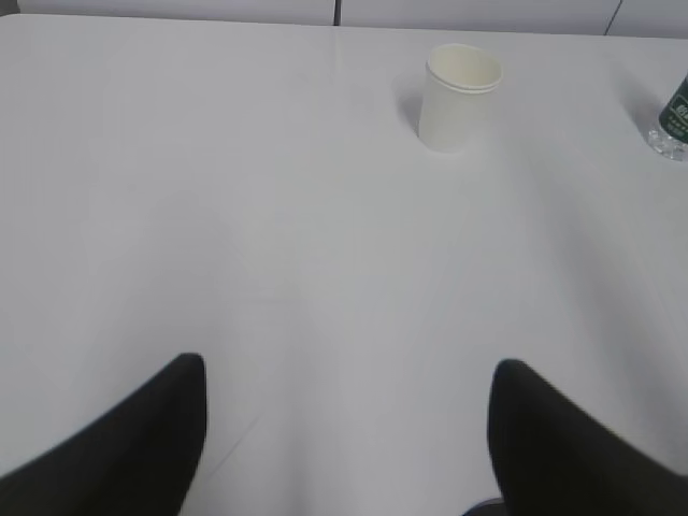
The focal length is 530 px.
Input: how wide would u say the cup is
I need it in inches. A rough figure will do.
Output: 2 inches
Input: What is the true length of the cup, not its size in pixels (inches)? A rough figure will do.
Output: 4 inches
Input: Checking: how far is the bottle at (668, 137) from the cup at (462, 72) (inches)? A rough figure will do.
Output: 9 inches
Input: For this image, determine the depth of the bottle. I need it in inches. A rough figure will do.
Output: 22 inches
